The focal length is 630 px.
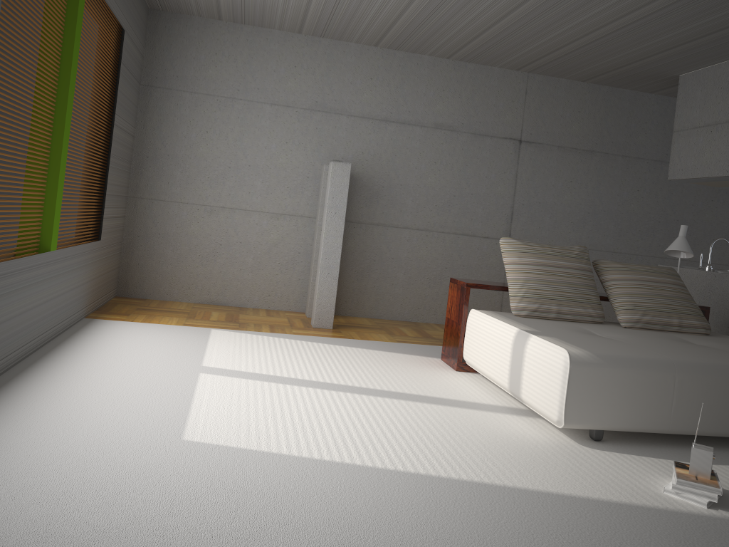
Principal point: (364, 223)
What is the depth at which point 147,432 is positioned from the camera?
297 cm

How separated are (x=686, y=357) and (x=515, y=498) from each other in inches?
68.1

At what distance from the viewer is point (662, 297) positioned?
198 inches

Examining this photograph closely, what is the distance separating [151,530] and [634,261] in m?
7.22

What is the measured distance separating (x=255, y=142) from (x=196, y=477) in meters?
4.95

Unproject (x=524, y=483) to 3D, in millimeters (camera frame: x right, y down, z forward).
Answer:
(729, 1190, 2872)

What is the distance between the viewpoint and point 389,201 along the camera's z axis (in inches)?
290

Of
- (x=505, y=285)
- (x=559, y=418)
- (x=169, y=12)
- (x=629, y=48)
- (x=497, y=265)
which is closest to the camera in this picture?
(x=559, y=418)

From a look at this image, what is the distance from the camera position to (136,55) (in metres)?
6.42

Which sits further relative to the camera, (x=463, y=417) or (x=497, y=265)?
(x=497, y=265)

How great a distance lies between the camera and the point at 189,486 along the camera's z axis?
8.07ft

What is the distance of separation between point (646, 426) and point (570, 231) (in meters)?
4.46

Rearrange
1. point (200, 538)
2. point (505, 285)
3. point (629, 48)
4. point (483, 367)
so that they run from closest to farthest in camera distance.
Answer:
1. point (200, 538)
2. point (483, 367)
3. point (505, 285)
4. point (629, 48)

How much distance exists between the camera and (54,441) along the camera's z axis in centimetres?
274

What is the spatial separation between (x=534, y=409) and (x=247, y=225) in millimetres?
4152

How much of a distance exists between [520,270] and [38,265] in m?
3.45

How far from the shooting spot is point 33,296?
4014 millimetres

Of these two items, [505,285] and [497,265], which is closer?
[505,285]

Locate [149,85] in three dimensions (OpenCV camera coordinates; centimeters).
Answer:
(-233, -149, 684)

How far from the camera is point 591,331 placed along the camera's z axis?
453 centimetres

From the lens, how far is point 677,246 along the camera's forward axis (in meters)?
5.59

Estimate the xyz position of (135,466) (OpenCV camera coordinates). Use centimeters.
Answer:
(-94, 100, 259)

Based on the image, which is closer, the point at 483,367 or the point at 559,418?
the point at 559,418
